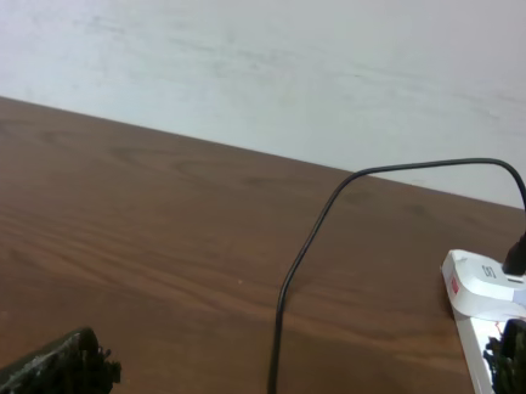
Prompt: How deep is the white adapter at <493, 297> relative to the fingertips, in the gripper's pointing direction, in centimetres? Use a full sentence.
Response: The forward distance from the fingertips along the approach axis to the white adapter at <493, 297> is 19.4 cm.

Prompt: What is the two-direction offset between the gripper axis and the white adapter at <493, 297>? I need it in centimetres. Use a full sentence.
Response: To center the white adapter at <493, 297> on the tool axis, the gripper moves 16.4 cm right and 12.2 cm down.

